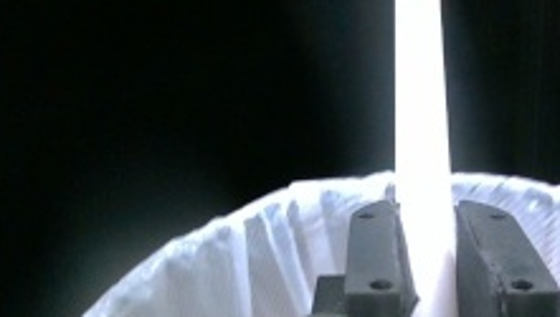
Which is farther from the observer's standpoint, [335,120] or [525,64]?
[525,64]

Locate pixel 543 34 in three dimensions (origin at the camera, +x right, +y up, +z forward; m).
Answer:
(0.682, 0.327, 1.370)

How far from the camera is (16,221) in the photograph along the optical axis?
1155mm

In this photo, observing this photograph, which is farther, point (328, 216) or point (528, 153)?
point (528, 153)

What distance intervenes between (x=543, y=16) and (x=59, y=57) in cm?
111.1

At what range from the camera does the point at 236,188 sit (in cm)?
126.0

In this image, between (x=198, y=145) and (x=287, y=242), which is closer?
(x=287, y=242)

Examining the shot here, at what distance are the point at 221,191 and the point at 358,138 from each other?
34.2 cm

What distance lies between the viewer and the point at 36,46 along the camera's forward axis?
1083mm

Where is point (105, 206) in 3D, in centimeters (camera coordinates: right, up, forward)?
(-34.6, -10.1, 119.0)

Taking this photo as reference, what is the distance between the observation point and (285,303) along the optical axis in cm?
28.8

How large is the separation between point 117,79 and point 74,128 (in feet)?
0.400

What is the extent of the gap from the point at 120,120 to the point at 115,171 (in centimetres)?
10.3

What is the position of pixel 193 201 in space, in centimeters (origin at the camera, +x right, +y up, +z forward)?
(-18.0, -9.6, 123.8)

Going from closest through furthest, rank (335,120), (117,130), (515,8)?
1. (117,130)
2. (335,120)
3. (515,8)

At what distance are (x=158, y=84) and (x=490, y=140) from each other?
0.930m

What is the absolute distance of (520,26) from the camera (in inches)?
56.60

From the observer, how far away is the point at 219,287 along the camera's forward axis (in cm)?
27.0

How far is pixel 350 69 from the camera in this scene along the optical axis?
1.267 meters

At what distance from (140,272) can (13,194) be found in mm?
994

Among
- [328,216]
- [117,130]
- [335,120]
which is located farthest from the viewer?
[335,120]

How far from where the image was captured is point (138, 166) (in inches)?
46.62

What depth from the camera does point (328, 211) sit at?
284 mm
